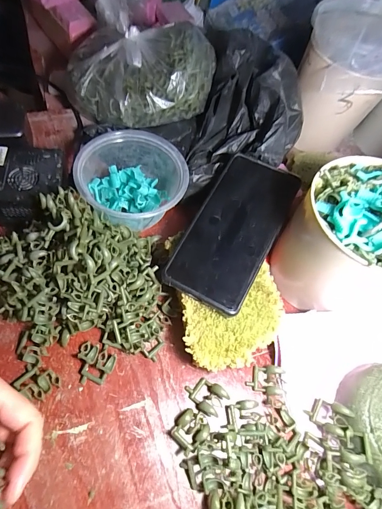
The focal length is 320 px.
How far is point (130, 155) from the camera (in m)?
0.324
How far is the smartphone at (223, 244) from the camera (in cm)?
31.0
